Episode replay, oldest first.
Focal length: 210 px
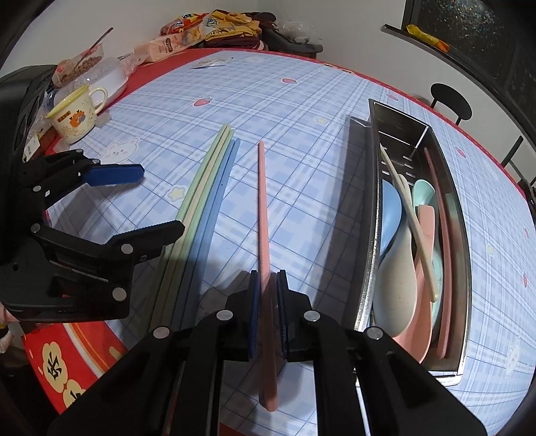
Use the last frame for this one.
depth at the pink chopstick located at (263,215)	16cm
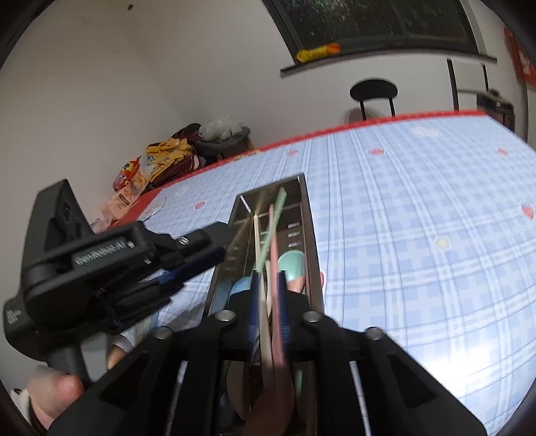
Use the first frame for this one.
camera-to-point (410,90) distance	75cm
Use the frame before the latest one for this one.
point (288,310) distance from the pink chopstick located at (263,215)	8cm
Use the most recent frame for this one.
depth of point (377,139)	33cm
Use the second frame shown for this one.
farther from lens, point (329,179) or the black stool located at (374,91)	the black stool located at (374,91)
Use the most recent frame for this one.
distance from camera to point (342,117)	102cm
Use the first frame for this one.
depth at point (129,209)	16cm
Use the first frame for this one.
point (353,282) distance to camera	12cm
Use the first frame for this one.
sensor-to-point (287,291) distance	10cm
